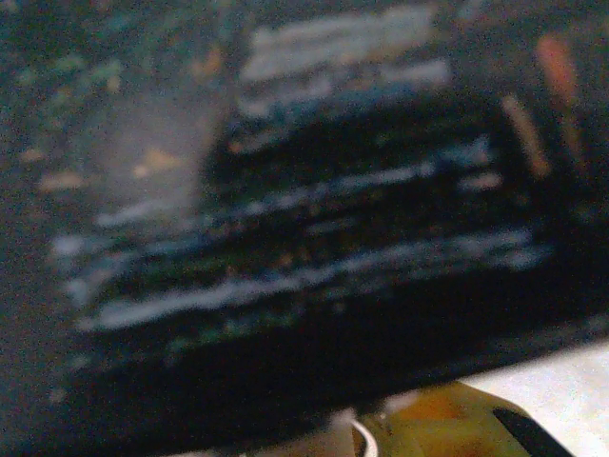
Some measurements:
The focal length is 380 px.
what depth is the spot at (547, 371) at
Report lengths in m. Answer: approx. 0.098 meters
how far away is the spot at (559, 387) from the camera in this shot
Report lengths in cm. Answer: approx. 9.7 centimeters
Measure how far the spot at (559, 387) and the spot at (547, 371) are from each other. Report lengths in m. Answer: approx. 0.005 meters
